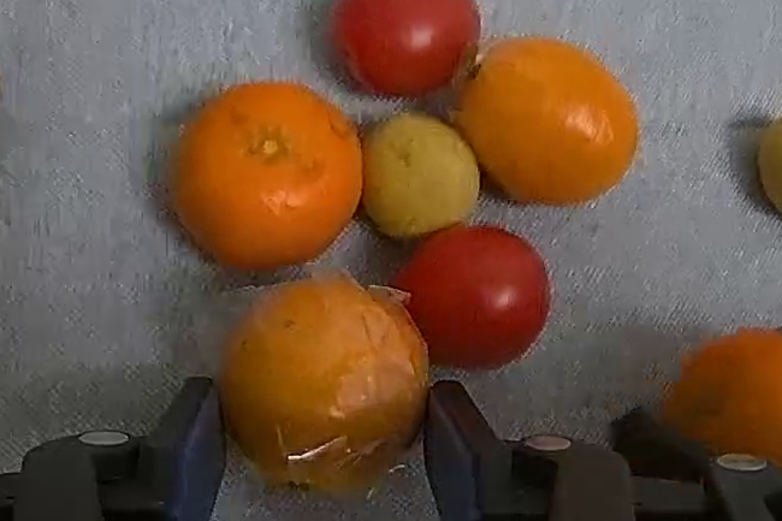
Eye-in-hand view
Query: To blur out the orange fruit at (550,126) for privacy, which half of the image should I blur, right or left?
Result: Right.
Query: Which side of the orange fruit at (550,126), left or right as the camera sees it, would you poke so that it slides closer to the small yellow-green fruit at (416,165)?
Result: Right.
